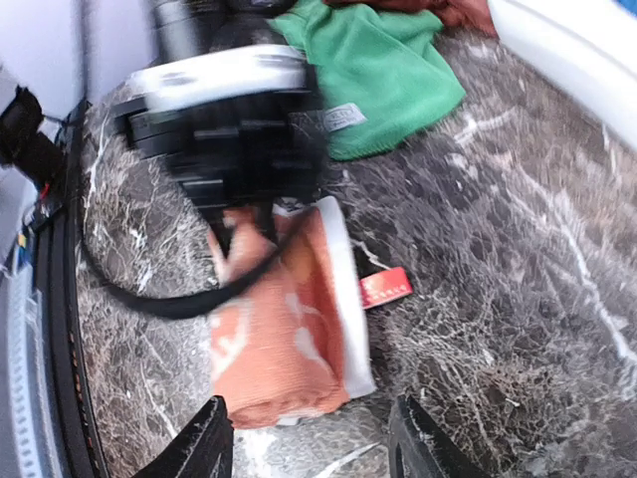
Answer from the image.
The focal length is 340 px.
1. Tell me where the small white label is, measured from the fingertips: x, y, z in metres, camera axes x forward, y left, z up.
(0.175, -0.027, 0.153)
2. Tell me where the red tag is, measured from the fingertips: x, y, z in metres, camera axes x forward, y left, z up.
(0.091, -0.040, 0.025)
